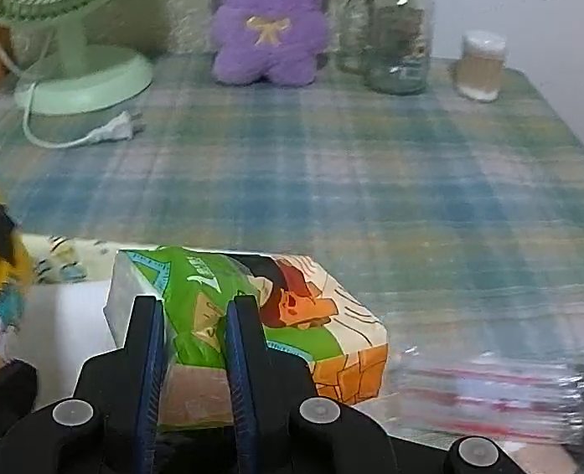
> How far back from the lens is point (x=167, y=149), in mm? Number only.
464
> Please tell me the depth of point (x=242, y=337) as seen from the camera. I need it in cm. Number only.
10.5
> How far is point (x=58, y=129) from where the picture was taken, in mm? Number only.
483
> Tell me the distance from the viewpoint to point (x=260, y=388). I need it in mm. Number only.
90
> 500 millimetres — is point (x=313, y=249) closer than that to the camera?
Yes.
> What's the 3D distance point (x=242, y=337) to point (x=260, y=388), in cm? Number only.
1.6
